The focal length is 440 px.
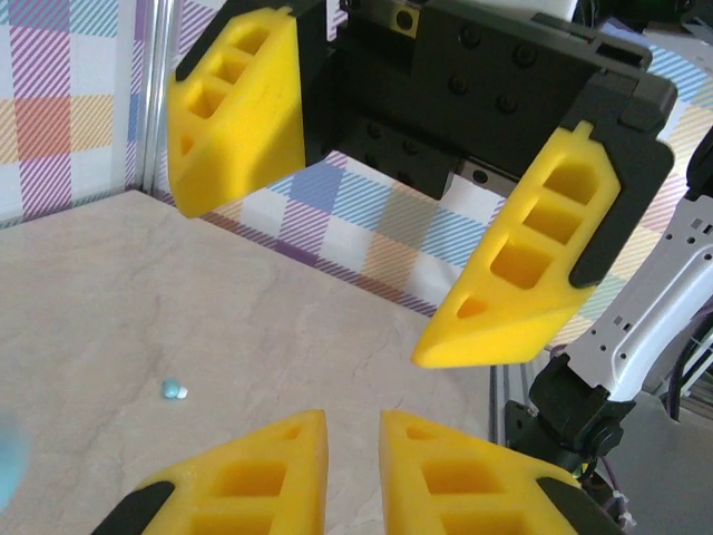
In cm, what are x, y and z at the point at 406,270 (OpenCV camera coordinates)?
(10.3, 0.2, 81.1)

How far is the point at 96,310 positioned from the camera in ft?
1.712

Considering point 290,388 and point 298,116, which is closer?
point 298,116

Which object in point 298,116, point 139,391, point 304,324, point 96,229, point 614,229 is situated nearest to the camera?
point 614,229

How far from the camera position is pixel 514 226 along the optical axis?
3.82 inches

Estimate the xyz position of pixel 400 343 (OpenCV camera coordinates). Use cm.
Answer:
(7.5, 11.1, 65.3)

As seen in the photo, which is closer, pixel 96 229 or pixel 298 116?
pixel 298 116

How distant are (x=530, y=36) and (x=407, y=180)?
0.225ft

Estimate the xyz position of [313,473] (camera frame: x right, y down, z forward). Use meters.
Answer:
(-0.005, 0.030, 0.064)

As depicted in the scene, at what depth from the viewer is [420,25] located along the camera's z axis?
0.129 m

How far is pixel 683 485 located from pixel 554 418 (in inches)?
11.02

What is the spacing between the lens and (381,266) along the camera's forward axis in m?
0.823

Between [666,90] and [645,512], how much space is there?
22.89 inches

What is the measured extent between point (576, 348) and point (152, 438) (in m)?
0.419

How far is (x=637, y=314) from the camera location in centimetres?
39.5

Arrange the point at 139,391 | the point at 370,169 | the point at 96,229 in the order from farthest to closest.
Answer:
the point at 370,169, the point at 96,229, the point at 139,391

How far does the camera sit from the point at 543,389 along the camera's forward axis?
46.0cm

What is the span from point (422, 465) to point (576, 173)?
75 mm

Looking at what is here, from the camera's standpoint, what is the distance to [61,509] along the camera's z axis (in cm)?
32.8

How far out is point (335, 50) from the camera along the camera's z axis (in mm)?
154

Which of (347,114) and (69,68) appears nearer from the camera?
(347,114)

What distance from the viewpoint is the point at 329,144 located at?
182mm

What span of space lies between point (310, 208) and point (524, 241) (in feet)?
2.436
